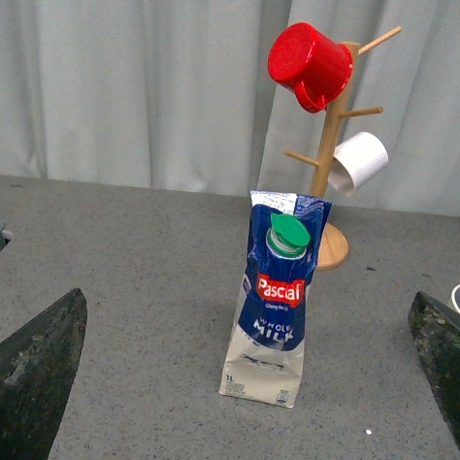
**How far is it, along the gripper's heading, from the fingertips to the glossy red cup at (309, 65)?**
About 13.8 inches along the axis.

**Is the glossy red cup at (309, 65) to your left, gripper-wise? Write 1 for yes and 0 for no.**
0

